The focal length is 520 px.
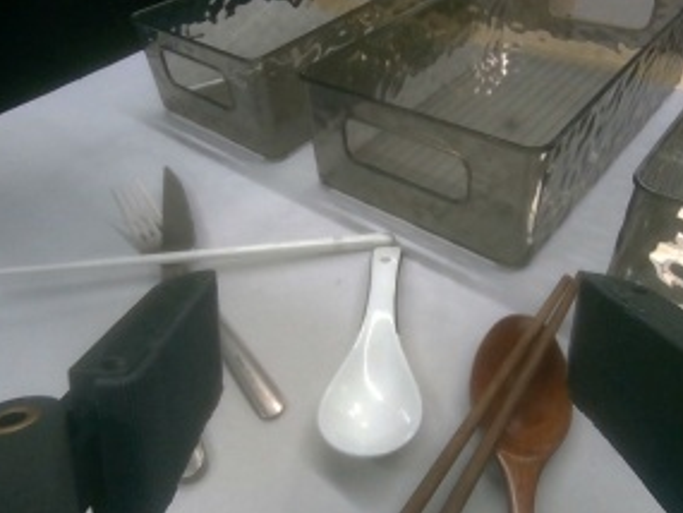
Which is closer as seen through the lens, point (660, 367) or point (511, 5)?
point (660, 367)

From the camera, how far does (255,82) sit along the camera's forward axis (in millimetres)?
336

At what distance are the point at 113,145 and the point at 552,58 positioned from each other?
37.1 centimetres

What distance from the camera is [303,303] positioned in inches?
10.96

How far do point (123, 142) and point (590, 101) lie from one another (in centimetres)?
34.3

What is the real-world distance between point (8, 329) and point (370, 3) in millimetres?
318

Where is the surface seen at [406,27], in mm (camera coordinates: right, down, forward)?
(45, -158, 361)

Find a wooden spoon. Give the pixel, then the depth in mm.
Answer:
(528,403), 209 mm

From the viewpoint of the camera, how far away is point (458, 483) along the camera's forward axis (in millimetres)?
187

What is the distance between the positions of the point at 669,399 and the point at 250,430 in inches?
7.35

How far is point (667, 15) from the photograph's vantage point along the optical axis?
378 mm

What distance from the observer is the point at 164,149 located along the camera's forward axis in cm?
40.8

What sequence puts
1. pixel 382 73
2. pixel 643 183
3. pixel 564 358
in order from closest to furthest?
1. pixel 643 183
2. pixel 564 358
3. pixel 382 73

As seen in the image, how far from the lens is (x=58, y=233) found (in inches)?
13.65

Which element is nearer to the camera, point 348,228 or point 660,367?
point 660,367

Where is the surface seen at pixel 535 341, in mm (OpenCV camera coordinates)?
(84, 37, 223)

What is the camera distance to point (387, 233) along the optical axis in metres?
0.307

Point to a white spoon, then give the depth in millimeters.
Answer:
(375, 384), 223 millimeters

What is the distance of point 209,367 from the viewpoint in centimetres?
9.2
